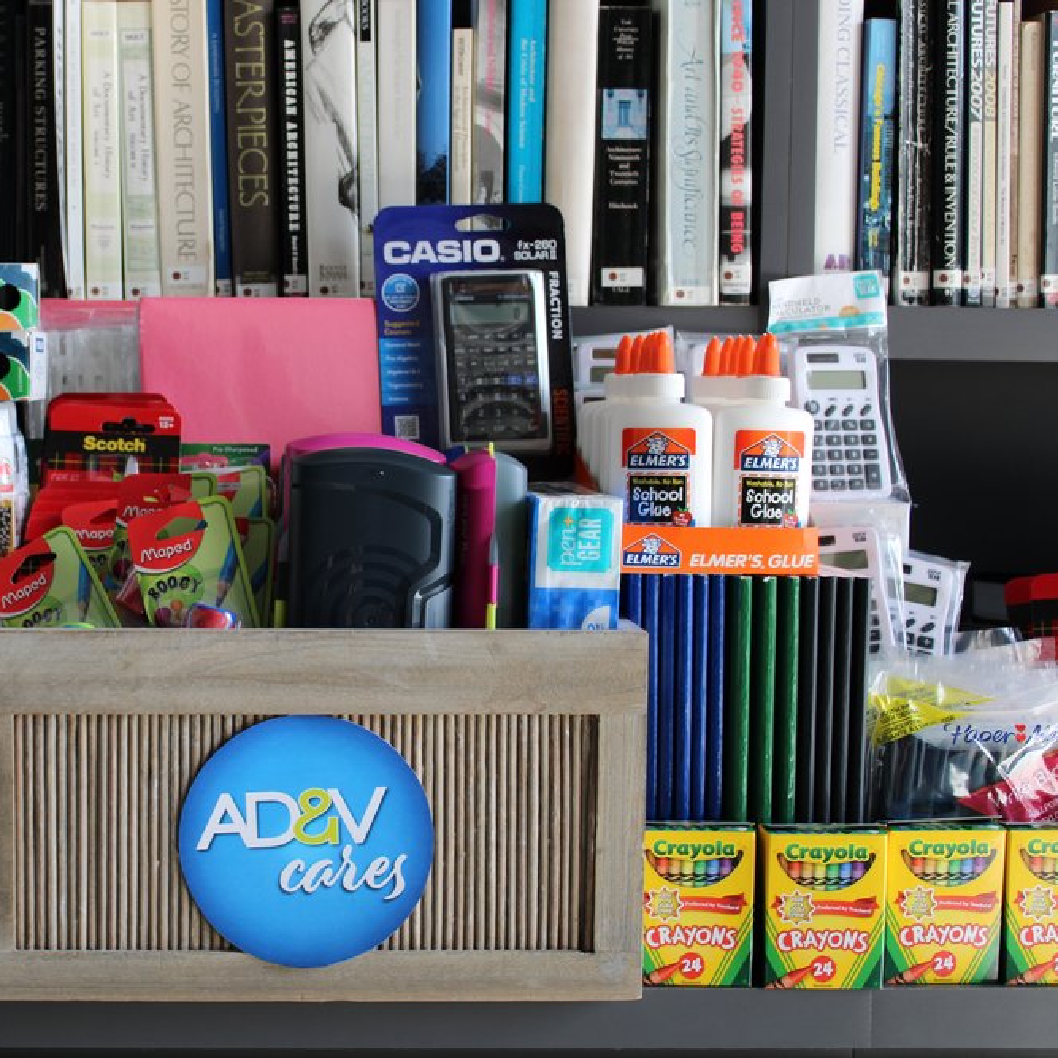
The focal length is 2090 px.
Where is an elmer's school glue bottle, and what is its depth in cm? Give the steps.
Position in the image: (655, 443)
Endpoints: (646, 340), (668, 524)
Size in pixels = √((668 - 646)² + (524 - 340)²) = 185 px
True size ≈ 13.2 cm
Distance from the camera = focal length × true size / size in pixels = 2090 × 13.2 / 185 = 149.1 cm
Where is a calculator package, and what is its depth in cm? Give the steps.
Position in the image: (476, 330)
Endpoints: (441, 207), (530, 476)
Size in pixels = √((530 - 441)² + (476 - 207)²) = 283 px
True size ≈ 22.2 cm
Distance from the camera = focal length × true size / size in pixels = 2090 × 22.2 / 283 = 164.0 cm
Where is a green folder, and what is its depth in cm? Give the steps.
Position in the image: (738, 698)
Endpoints: (735, 819), (741, 578)
Size in pixels = √((741 - 735)² + (819 - 578)²) = 241 px
True size ≈ 17.0 cm
Distance from the camera = focal length × true size / size in pixels = 2090 × 17.0 / 241 = 147.4 cm
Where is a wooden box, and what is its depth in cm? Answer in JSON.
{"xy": [195, 690], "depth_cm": 140.2}
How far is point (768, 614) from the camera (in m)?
1.469
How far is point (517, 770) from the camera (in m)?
1.420
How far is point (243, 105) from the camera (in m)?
1.670
